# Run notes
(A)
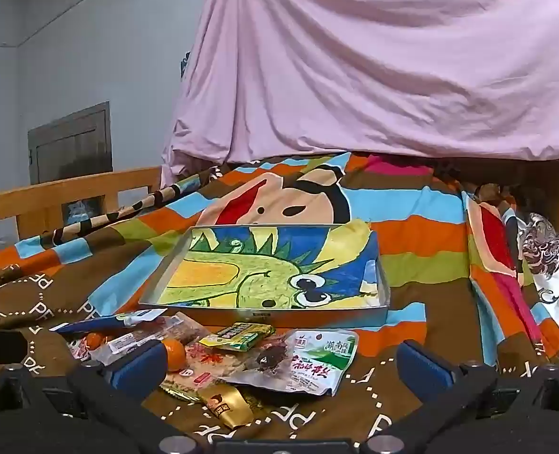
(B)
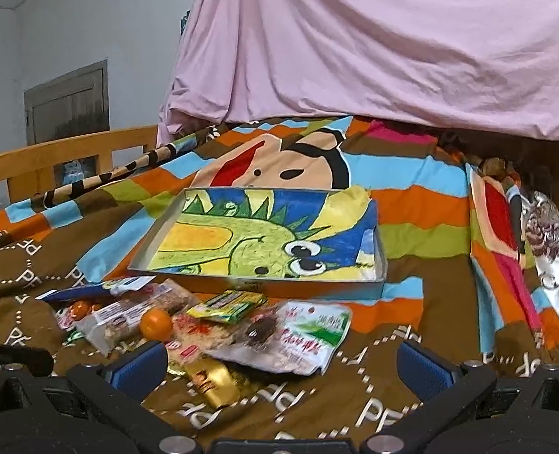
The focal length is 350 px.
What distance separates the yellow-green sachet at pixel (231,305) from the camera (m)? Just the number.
0.387
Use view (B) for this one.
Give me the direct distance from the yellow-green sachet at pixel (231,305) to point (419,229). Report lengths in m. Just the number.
0.342
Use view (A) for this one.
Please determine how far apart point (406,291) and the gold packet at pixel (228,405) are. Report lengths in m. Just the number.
0.335
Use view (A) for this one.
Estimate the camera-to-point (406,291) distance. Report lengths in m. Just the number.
0.503
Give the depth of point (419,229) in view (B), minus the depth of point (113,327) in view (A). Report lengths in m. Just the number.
0.185
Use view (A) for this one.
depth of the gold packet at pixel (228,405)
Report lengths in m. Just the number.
0.270
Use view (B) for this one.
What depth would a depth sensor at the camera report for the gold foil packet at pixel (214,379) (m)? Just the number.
0.269
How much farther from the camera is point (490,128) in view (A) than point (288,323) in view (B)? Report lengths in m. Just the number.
0.265
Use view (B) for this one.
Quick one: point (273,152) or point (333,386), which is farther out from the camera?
point (273,152)
